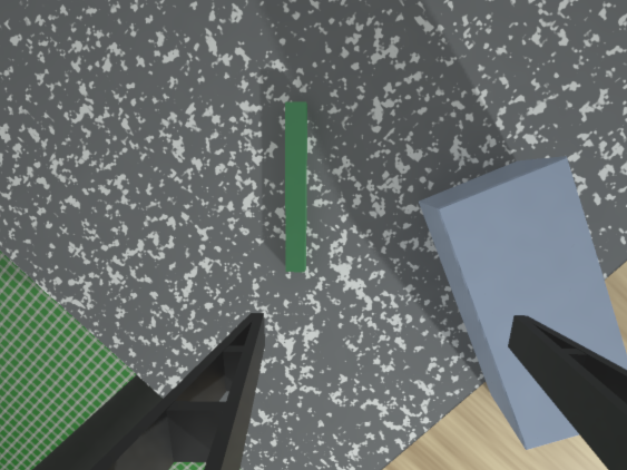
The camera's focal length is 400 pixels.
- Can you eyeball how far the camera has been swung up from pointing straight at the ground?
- 10°
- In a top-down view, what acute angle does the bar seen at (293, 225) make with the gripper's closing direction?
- 90°
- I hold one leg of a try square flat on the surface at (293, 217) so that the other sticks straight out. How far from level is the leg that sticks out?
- 90°
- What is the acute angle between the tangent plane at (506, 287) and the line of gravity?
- 90°
